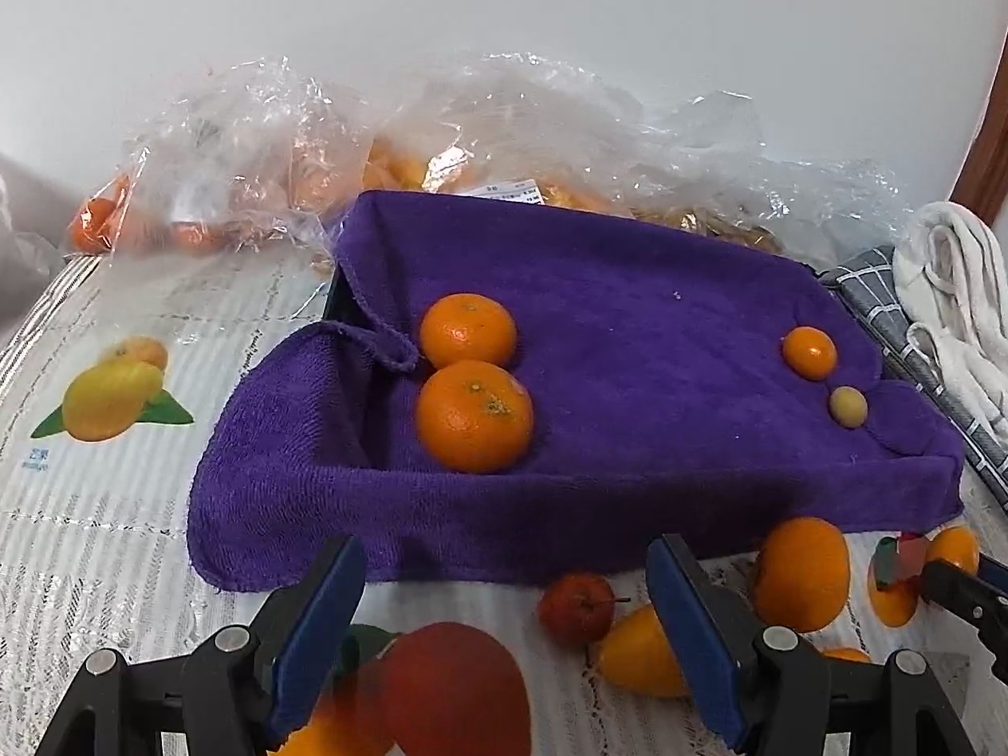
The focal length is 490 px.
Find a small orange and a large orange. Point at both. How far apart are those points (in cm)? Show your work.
Small orange: pixel (462, 325), depth ~ 19.3 cm
Large orange: pixel (475, 415), depth ~ 15.8 cm
Offset across the image ~ 3.6 cm
Depth offset = 19.3 - 15.8 = 3.5 cm
Distance = sqrt(offset across the image**2 + depth offset**2) = sqrt(3.6**2 + 3.5**2) = 5.0 cm
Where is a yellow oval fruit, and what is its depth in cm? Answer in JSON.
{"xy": [635, 656], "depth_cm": 12.2}
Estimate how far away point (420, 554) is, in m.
0.14
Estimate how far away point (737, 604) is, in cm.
8.1
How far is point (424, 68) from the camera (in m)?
0.30
